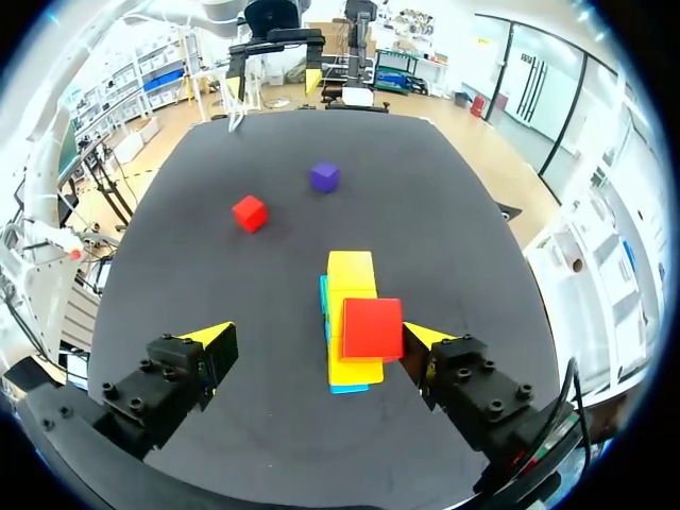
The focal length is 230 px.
Question: If the arm drove the camera straight at either of the small purple cube at (324, 175) or the yellow cube at (351, 268) at the same speed, which would leave less time to stop before impact?
(a) the small purple cube
(b) the yellow cube
Answer: (b)

Question: If the arm drove the camera straight at either of the yellow cube at (351, 268) or the red cube at (249, 211) at the same speed, which would leave less time to stop before impact?
(a) the yellow cube
(b) the red cube
Answer: (a)

